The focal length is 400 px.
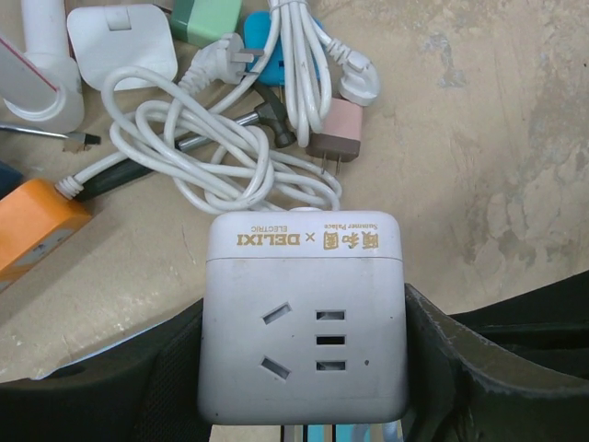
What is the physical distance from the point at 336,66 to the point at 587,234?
0.31 metres

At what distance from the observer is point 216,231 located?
0.375 feet

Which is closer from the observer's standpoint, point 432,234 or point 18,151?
point 18,151

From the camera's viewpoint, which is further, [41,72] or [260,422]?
[41,72]

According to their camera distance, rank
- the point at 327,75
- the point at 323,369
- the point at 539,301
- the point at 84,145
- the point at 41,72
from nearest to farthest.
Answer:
1. the point at 323,369
2. the point at 539,301
3. the point at 41,72
4. the point at 327,75
5. the point at 84,145

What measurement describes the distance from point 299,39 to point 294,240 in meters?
0.22

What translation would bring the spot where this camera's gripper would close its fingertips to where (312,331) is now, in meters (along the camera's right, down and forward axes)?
(-0.004, 0.003, -0.045)

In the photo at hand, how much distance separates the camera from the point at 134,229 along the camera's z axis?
310 millimetres

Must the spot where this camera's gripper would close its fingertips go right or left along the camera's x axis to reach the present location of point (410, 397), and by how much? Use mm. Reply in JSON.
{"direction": "right", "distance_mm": 23}

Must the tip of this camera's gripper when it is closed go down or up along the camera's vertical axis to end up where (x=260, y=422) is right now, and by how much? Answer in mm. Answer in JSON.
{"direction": "down", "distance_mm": 26}

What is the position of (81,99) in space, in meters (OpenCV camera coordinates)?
(-0.145, -0.083, 0.288)

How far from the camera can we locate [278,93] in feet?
1.07

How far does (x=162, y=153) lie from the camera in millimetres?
274

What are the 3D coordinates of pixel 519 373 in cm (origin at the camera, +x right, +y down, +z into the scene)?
(4.4, 3.0, 7.3)

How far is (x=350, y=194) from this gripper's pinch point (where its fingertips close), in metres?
0.20

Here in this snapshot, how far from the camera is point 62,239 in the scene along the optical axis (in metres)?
0.29

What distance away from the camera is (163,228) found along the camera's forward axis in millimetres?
313

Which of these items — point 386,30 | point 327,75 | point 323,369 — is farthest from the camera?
point 386,30

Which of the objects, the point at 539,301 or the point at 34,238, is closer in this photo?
the point at 539,301

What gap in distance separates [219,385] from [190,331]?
0.051 ft

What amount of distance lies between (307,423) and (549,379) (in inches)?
2.35

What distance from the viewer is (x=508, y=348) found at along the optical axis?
139mm

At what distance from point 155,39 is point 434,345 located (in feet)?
0.95

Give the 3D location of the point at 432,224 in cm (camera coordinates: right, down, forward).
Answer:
(12.7, 0.3, 35.2)

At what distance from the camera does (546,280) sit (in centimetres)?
37.1

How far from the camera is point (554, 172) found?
1.240ft

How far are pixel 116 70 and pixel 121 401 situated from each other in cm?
24.7
